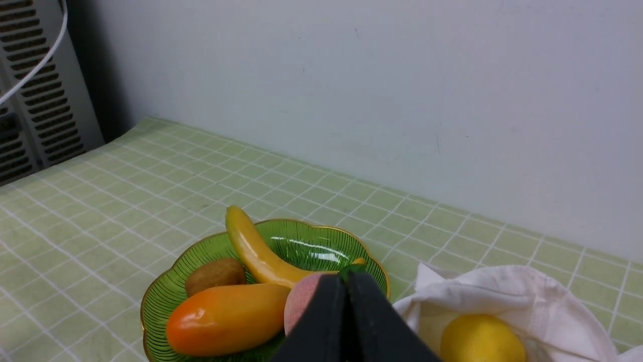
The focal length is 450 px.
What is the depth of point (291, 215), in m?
0.68
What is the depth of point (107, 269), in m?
0.57
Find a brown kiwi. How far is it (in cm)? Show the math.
Pixel: (222, 272)
Opposite edges: (185, 282), (244, 268)
Size in the image = √((244 - 185)² + (282 - 268)²) = 61 px
Real size ≈ 6.1 cm
Distance = focal length × real size / size in the image = 450 × 6.1 / 61 = 45.0 cm
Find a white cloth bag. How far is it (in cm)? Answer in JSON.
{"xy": [510, 292], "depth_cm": 38.6}
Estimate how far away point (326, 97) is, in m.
0.75
